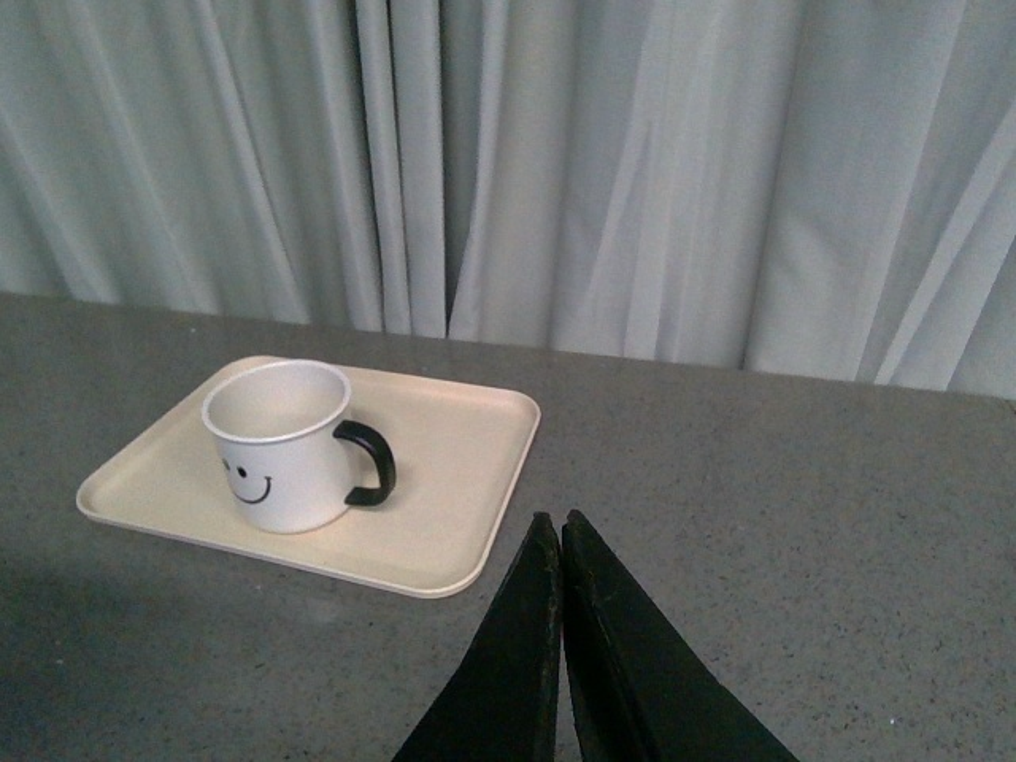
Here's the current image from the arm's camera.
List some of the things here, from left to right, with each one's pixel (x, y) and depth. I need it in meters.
1. white mug: [251, 499]; 0.403 m
2. beige tray: [461, 450]; 0.508 m
3. white curtain: [827, 188]; 0.484 m

